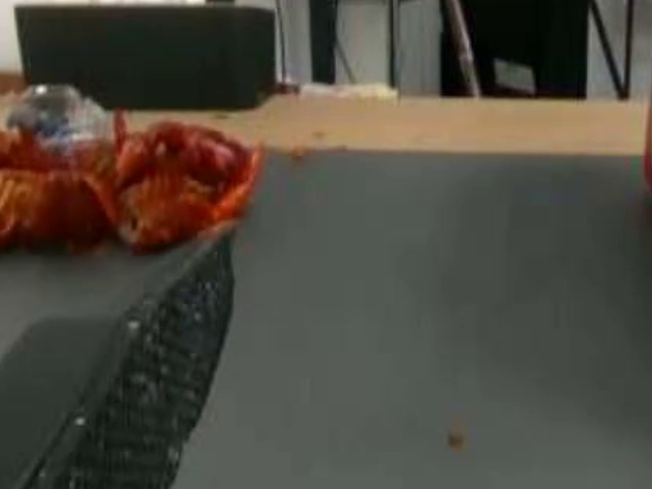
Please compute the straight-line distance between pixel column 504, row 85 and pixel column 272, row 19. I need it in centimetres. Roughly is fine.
200 cm
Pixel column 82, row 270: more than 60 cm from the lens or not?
Nope
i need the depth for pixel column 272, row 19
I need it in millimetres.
808 mm
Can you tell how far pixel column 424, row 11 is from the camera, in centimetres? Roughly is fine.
235 cm
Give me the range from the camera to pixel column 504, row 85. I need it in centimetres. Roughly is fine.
266 cm
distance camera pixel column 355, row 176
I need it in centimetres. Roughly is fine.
52 cm
